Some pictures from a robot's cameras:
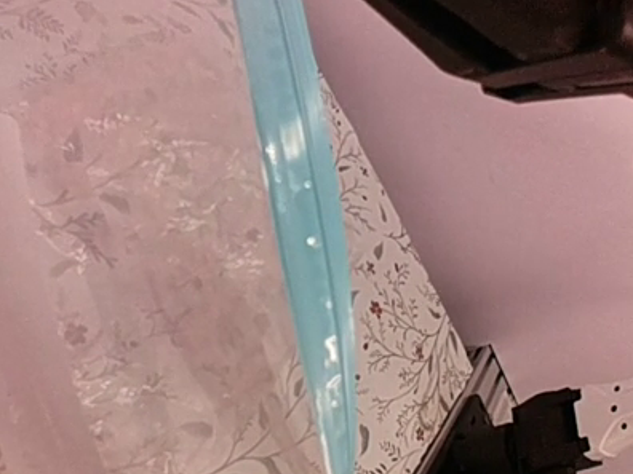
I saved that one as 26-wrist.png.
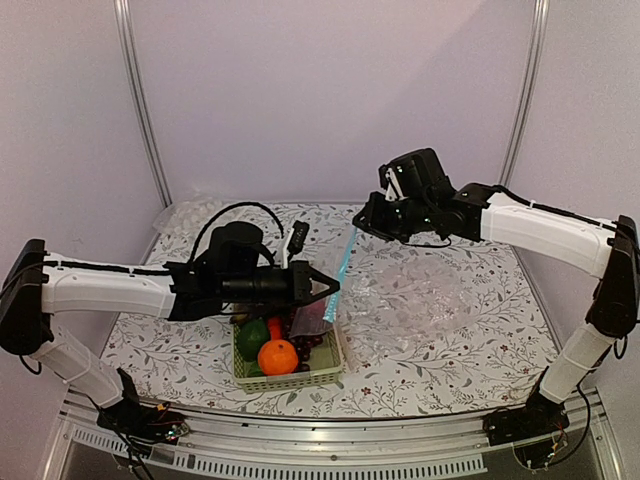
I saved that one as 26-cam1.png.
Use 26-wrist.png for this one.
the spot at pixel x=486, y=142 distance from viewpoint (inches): 25
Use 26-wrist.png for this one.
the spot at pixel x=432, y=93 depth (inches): 26
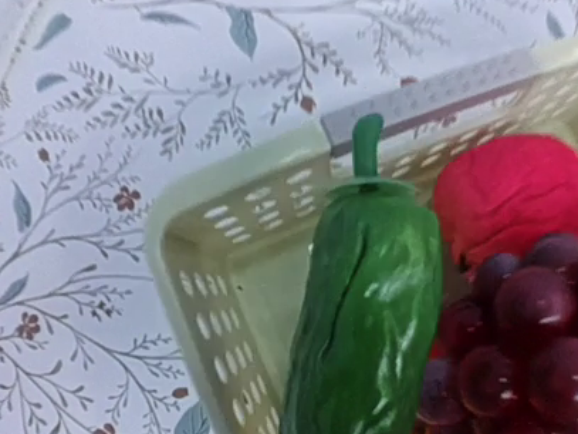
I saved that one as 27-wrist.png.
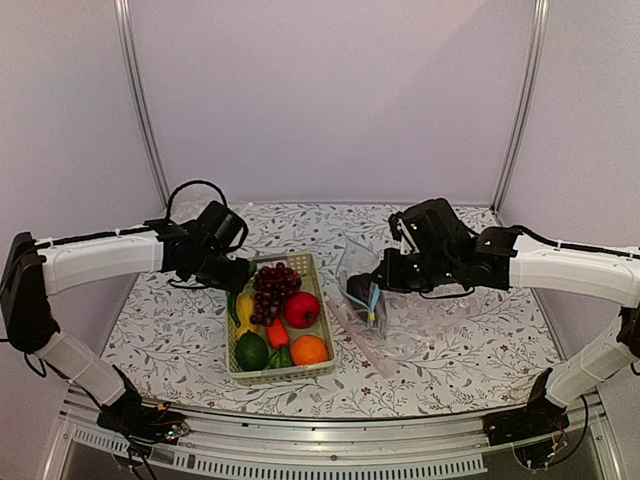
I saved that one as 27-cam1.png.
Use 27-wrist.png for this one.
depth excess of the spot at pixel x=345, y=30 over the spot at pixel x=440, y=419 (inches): 5
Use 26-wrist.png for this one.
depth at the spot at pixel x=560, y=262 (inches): 25
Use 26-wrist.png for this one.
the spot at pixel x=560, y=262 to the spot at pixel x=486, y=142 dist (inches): 7
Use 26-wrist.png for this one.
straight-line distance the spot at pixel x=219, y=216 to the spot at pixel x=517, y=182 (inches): 16
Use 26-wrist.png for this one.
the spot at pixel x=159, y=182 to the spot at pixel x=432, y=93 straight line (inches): 16
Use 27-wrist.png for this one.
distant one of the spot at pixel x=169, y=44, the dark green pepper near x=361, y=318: spot at pixel x=169, y=44
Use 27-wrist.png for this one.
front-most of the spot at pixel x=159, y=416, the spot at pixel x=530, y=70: spot at pixel x=530, y=70
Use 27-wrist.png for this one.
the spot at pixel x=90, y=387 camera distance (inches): 9
